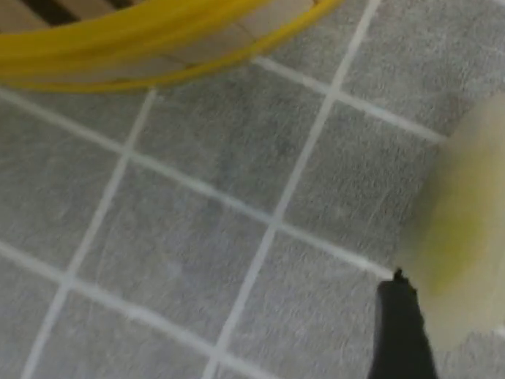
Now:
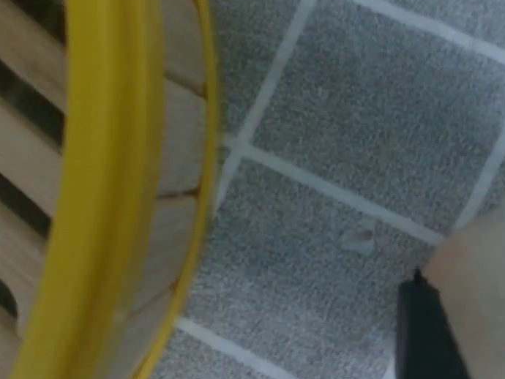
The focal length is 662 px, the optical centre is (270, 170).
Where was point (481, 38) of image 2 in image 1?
out of view
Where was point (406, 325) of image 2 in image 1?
on the gripper
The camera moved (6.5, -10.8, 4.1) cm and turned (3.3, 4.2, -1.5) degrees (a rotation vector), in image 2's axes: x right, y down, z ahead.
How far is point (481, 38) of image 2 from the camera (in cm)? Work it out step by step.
Match in image 1: out of view, so can't triangulate
Estimated depth ≈ 14.4 cm
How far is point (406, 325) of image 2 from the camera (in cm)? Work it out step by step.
Match in image 1: it moves with the camera, so can't triangulate
Estimated depth ≈ 9.7 cm
